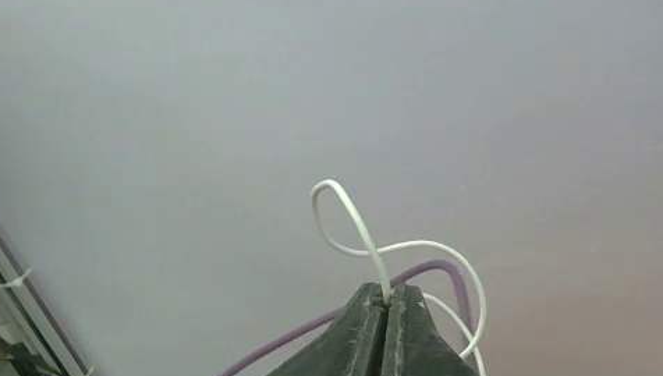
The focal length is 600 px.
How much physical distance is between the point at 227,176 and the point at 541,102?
32.6cm

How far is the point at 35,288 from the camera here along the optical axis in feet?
2.51

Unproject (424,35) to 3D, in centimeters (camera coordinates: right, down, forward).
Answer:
(8.5, -13.7, 54.2)

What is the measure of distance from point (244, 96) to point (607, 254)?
0.41 metres

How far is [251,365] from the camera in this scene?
2.481 feet

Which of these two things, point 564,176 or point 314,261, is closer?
point 564,176

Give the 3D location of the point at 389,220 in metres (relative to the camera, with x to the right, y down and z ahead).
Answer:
(0.063, 0.035, 0.631)

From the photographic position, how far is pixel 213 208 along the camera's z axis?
26.25 inches

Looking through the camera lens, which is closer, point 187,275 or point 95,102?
point 95,102

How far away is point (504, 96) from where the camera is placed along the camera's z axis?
550 mm

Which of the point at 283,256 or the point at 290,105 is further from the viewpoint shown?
the point at 283,256

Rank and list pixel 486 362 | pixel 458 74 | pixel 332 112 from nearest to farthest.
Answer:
pixel 458 74 < pixel 332 112 < pixel 486 362

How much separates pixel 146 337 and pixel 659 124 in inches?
25.16

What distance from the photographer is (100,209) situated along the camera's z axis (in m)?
0.70

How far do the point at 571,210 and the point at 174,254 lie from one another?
44.1cm

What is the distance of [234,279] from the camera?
70.5 cm

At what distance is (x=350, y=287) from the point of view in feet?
2.23

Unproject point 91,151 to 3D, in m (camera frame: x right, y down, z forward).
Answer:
(-0.248, -0.037, 0.663)

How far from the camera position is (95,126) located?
0.65 metres

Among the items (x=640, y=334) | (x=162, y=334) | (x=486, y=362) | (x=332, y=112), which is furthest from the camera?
(x=162, y=334)

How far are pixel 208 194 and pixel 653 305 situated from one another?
50.1 cm

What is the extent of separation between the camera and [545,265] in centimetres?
61.8

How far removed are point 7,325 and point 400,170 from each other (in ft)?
1.70
